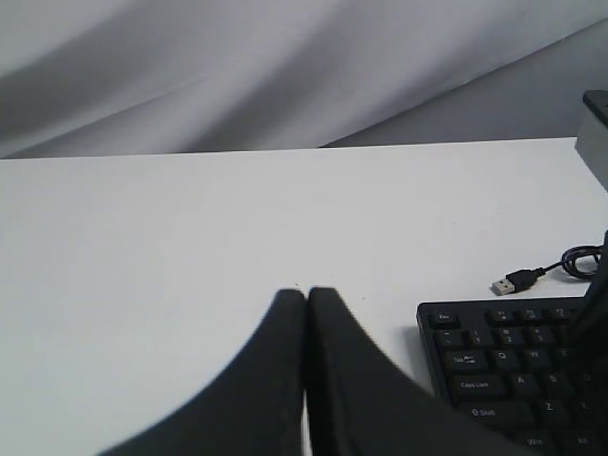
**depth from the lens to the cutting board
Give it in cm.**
No cutting board visible

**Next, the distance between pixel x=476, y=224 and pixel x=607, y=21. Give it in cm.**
52.3

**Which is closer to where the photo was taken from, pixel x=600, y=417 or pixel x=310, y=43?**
pixel x=600, y=417

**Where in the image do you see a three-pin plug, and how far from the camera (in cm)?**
No three-pin plug in this image

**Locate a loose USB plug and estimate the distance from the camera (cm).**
x=504, y=285, 43.6 cm

